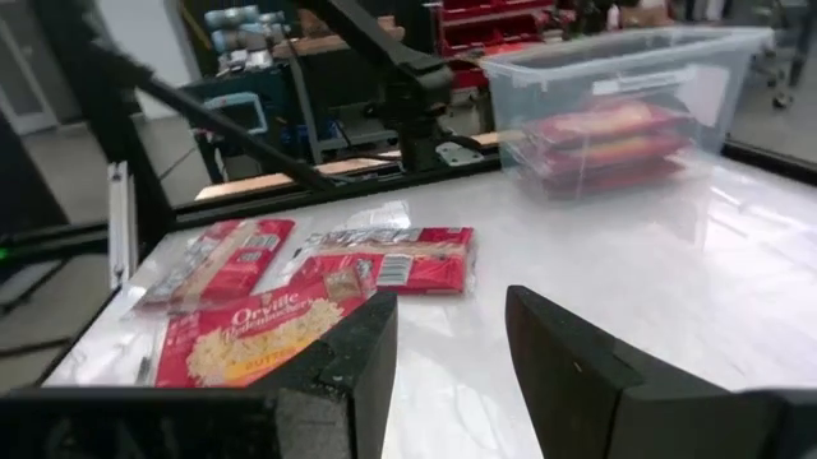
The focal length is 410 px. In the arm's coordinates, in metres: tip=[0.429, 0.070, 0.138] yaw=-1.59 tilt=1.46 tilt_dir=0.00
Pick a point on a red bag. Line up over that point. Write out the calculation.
Red bag: pixel (220, 269)
Where the gripper would land: below the picture
Offset right in the picture: about -0.220 m
Offset up in the picture: about 0.246 m
Picture right, in the arm's axes = (cos(yaw), sin(yaw)) = (cos(-1.59), sin(-1.59)) = (-0.019, -1.000)
Picture up, in the arm's axes = (-sin(yaw), cos(yaw)) = (1.000, -0.019)
Move = offset right * picture right + offset up * picture up = -0.220 * (-0.019, -1.000) + 0.246 * (1.000, -0.019) = (0.250, 0.215) m
New position = tip + move = (0.429, 0.070) + (0.250, 0.215) = (0.679, 0.285) m
Length of the move = sqrt(0.250^2 + 0.215^2) = 0.330 m
Already lined up (within 0.02 m)? 0.330 >= 0.02, so no
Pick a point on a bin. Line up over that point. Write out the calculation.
Bin: pixel (614, 101)
Where the gripper would land: below the picture
Offset right in the picture: about 0.180 m
Offset up in the picture: about 0.317 m
Picture right, in the arm's axes = (cos(yaw), sin(yaw)) = (cos(-1.59), sin(-1.59)) = (-0.019, -1.000)
Picture up, in the arm's axes = (-sin(yaw), cos(yaw)) = (1.000, -0.019)
Move = offset right * picture right + offset up * picture up = 0.180 * (-0.019, -1.000) + 0.317 * (1.000, -0.019) = (0.314, -0.186) m
New position = tip + move = (0.429, 0.070) + (0.314, -0.186) = (0.743, -0.116) m
Length of the move = sqrt(0.314^2 + (-0.186)^2) = 0.365 m
Already lined up (within 0.02 m)? 0.365 >= 0.02, so no
